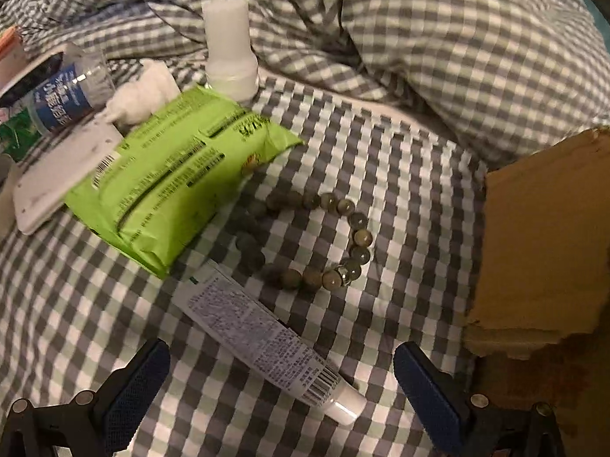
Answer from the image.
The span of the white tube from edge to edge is 3.0 centimetres.
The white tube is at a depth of 13.9 centimetres.
